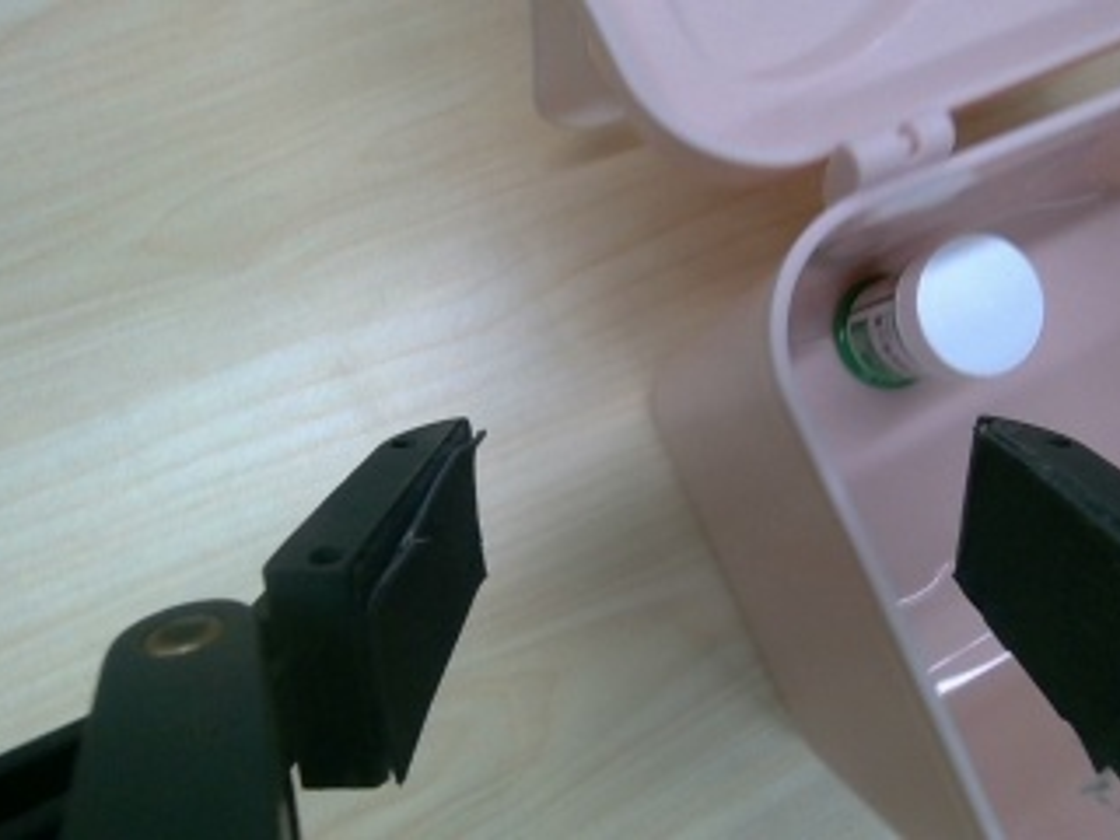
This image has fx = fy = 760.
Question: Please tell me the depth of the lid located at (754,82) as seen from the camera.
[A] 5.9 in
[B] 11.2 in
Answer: [A] 5.9 in

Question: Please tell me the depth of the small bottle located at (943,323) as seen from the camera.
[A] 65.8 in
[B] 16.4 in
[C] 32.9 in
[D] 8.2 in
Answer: [D] 8.2 in

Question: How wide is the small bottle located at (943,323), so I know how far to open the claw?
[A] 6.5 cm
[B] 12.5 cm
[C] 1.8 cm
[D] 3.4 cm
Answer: [D] 3.4 cm

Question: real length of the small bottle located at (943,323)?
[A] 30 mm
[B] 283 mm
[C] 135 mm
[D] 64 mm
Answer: [D] 64 mm

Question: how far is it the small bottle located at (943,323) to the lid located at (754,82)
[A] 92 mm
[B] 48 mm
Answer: [A] 92 mm

